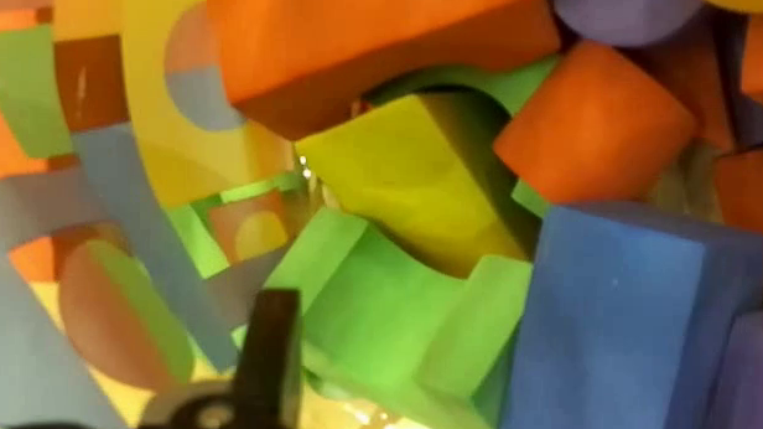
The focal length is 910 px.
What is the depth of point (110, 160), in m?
0.22
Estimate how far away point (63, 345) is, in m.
0.17
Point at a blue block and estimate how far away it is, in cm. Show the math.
Pixel: (647, 284)
Edge pixels: (514, 356), (709, 399)
Size in pixels = sqrt((709 - 514)^2 + (399 - 356)^2) = 200 px
Physical size ≈ 4.1 cm
Depth = focal length * physical size / size in pixels = 910 * 4.1 / 200 = 18.7 cm
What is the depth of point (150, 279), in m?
0.21
